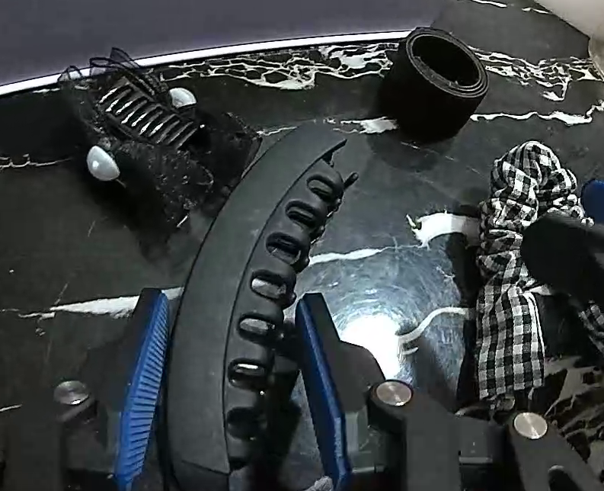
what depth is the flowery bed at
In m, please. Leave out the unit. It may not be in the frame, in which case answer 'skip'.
skip
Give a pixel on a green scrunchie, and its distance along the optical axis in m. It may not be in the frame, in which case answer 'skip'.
skip
